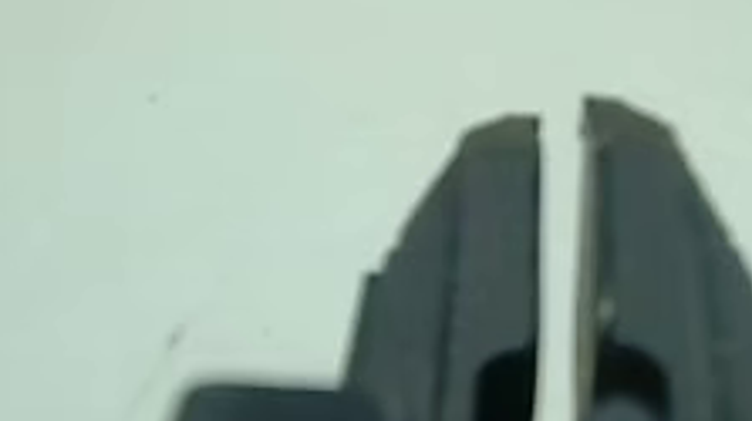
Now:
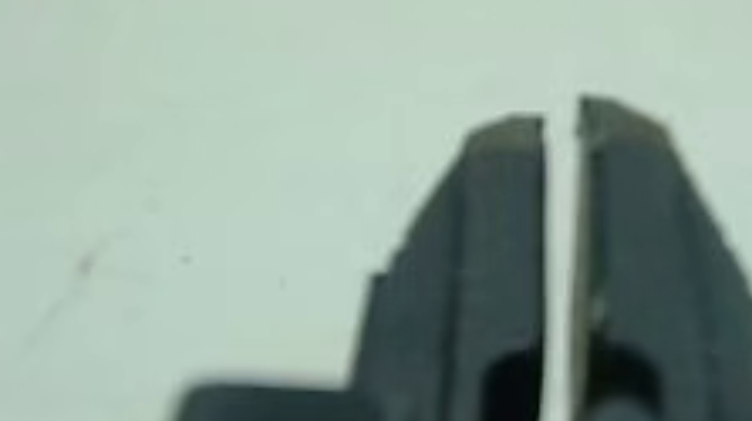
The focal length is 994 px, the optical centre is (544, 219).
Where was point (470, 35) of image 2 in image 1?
[513, 107]
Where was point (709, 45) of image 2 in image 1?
[742, 112]
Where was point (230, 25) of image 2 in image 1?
[287, 101]
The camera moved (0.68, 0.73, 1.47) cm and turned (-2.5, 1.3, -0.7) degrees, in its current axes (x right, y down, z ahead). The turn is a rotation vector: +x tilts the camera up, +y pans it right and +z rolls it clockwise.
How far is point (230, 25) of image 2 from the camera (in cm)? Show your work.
Match in image 1: (287, 101)
Lens distortion: small
With the camera's turn undone = (287, 101) rotated by (2.5, -1.3, 0.7) degrees = (263, 53)
Disparity in x = 263 - 230 = 33 px
Pixels from centre = 263 - 544 = -281 px
Depth = (focal length * move right - pixels from centre * move ahead) / disparity = (994 * 0.68 - (-281) * 1.47) / 33 = (675.92 - (-413.07)) / 33 = 1088.99 / 33 = 33.0 cm
